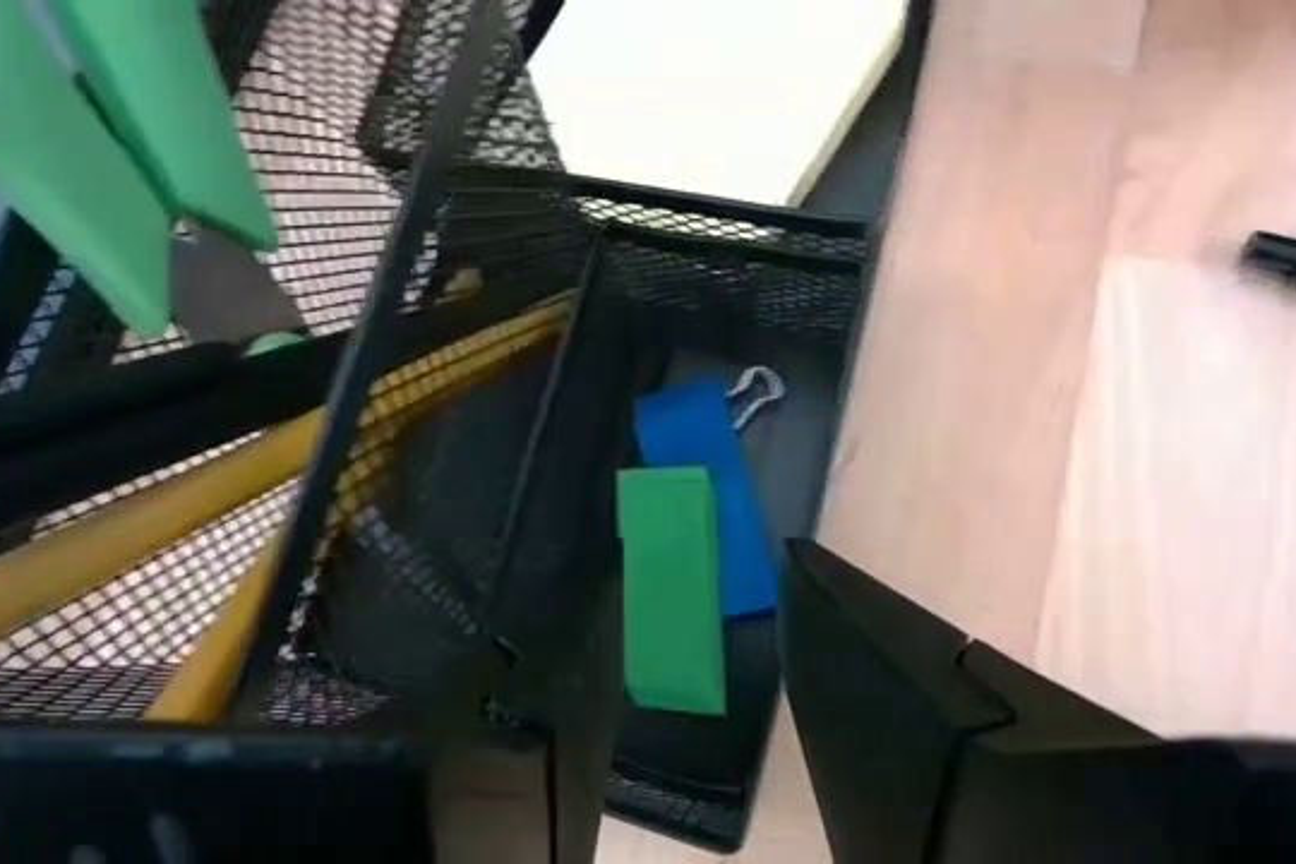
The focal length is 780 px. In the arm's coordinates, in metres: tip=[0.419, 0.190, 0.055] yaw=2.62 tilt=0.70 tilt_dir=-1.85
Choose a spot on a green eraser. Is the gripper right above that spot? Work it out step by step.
Green eraser: at (675, 637)
Going straight down, the gripper lands at: (735, 618)
Offset right in the picture ≈ -0.013 m
Offset up in the picture ≈ -0.004 m
Picture right, in the arm's axes = (cos(yaw), sin(yaw)) = (cos(2.62), sin(2.62)) = (-0.867, 0.498)
Picture up, in the arm's axes = (-sin(yaw), cos(yaw)) = (-0.498, -0.867)
Move = offset right × picture right + offset up × picture up = -0.013 × (-0.867, 0.498) + (-0.004) × (-0.498, -0.867) = (0.013, -0.003) m
Target = tip + move = (0.419, 0.190) + (0.013, -0.003) = (0.432, 0.187) m
Length of the move = √(0.013² + (-0.003)²) = 0.013 m
Lined up (within 0.02 m)? 0.013 < 0.02, so yes
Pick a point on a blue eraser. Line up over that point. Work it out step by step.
Blue eraser: at (685, 433)
Going straight down, the gripper lands at: (735, 618)
Offset right in the picture ≈ -0.009 m
Offset up in the picture ≈ 0.039 m
Picture right, in the arm's axes = (cos(yaw), sin(yaw)) = (cos(2.62), sin(2.62)) = (-0.867, 0.498)
Picture up, in the arm's axes = (-sin(yaw), cos(yaw)) = (-0.498, -0.867)
Move = offset right × picture right + offset up × picture up = -0.009 × (-0.867, 0.498) + 0.039 × (-0.498, -0.867) = (-0.012, -0.038) m
Target = tip + move = (0.419, 0.190) + (-0.012, -0.038) = (0.407, 0.152) m
Length of the move = √((-0.012)² + (-0.038)²) = 0.040 m
Lined up to begin with (within 0.02 m)? 0.040 ≥ 0.02, so no
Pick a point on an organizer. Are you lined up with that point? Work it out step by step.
Organizer: at (524, 286)
Going straight down, the gripper lands at: (735, 618)
Offset right in the picture ≈ -0.031 m
Offset up in the picture ≈ 0.055 m
Picture right, in the arm's axes = (cos(yaw), sin(yaw)) = (cos(2.62), sin(2.62)) = (-0.867, 0.498)
Picture up, in the arm's axes = (-sin(yaw), cos(yaw)) = (-0.498, -0.867)
Move = offset right × picture right + offset up × picture up = -0.031 × (-0.867, 0.498) + 0.055 × (-0.498, -0.867) = (-0.001, -0.063) m
Target = tip + move = (0.419, 0.190) + (-0.001, -0.063) = (0.418, 0.127) m
Length of the move = √((-0.001)² + (-0.063)²) = 0.063 m
Lined up (within 0.02 m)? 0.063 ≥ 0.02, so no
